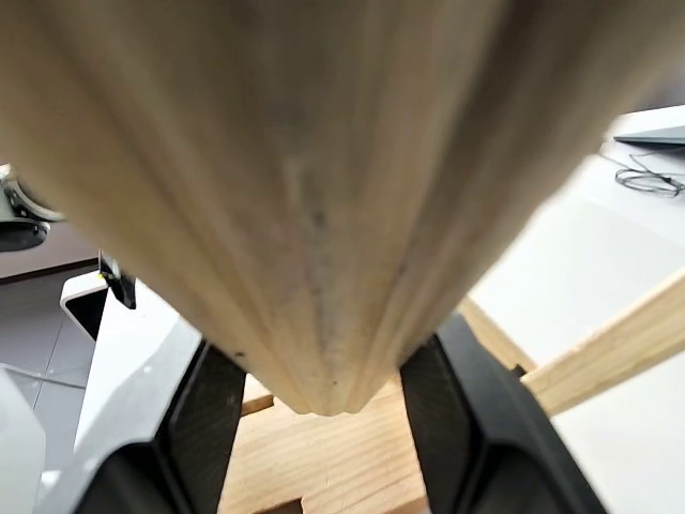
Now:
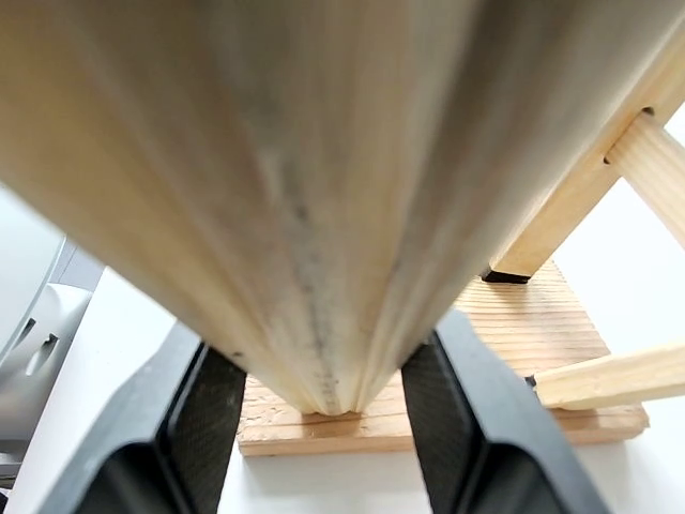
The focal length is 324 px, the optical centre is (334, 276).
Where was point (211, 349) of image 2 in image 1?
on the gripper
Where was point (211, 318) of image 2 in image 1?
on the gripper
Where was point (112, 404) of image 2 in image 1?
on the gripper
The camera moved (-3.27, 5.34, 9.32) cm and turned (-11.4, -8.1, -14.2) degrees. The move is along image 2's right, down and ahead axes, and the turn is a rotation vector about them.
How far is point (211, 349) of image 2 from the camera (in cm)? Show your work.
Match in image 1: it moves with the camera, so can't triangulate
Depth ≈ 6.9 cm
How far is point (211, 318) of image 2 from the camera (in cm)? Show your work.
Match in image 1: it moves with the camera, so can't triangulate
Depth ≈ 5.6 cm
